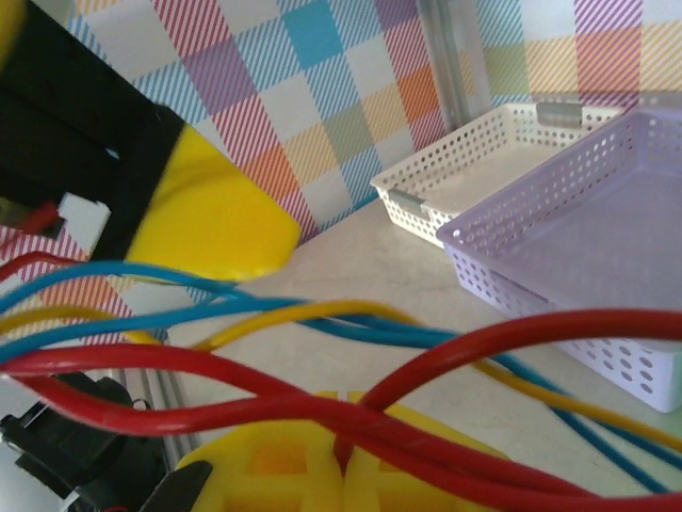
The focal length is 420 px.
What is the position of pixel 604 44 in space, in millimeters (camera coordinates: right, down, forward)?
(376, -298, 580)

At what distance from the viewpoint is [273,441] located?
0.072m

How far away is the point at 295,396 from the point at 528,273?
461 mm

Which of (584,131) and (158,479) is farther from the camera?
(584,131)

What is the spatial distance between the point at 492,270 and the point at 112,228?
12.91 inches

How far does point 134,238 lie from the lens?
0.465 feet

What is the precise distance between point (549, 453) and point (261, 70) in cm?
63.0

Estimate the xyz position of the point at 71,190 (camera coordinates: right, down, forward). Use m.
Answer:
(-0.088, -0.022, 0.138)

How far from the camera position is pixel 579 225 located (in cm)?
50.8

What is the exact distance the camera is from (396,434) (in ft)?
0.219

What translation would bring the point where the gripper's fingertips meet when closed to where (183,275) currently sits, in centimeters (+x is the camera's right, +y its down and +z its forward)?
(-5.0, -2.9, 4.0)

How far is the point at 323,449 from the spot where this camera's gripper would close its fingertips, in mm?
26

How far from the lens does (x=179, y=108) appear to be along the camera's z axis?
619 mm

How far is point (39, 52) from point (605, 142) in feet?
1.935

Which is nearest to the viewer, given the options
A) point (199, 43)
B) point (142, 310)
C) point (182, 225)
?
point (182, 225)

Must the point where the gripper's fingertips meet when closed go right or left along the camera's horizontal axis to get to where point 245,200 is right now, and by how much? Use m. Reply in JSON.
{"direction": "left", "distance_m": 0.030}

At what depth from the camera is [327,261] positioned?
65.9 centimetres

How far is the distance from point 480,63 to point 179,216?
0.787 metres

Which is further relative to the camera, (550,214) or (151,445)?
(550,214)

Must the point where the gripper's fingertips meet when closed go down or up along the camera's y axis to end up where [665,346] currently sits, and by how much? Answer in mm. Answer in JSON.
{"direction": "down", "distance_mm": 22}

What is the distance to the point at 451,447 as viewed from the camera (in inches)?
2.56

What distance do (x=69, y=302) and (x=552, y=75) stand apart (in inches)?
32.78

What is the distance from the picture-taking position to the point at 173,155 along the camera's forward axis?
0.144m

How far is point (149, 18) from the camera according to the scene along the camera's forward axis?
56.7 cm

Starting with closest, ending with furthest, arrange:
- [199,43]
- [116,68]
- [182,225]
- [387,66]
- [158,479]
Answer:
[182,225] → [158,479] → [116,68] → [199,43] → [387,66]

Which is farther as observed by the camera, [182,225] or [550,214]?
[550,214]

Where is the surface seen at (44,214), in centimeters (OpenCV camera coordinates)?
(-10.1, -1.5, 14.4)
